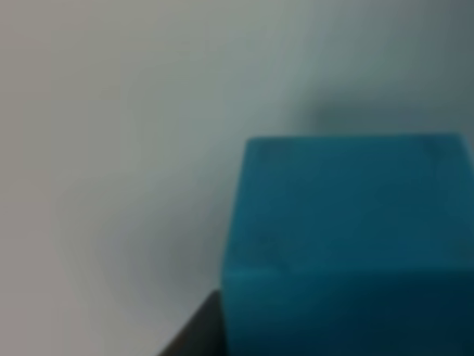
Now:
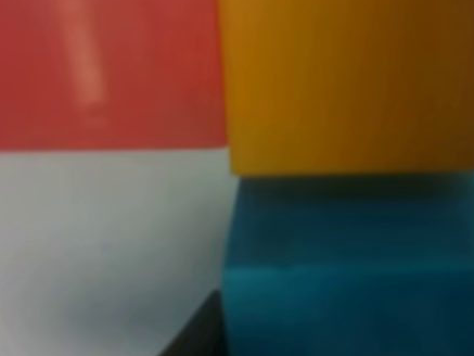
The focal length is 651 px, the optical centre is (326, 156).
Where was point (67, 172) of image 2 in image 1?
out of view
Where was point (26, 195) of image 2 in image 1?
out of view
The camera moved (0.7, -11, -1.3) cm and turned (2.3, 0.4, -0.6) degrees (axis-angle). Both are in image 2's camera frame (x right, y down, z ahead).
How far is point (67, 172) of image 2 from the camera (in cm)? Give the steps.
Same point in image 1: out of view, so can't triangulate
Depth ≈ 13.0 cm
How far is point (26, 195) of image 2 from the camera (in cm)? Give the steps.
Same point in image 1: out of view, so can't triangulate
Depth ≈ 13.1 cm
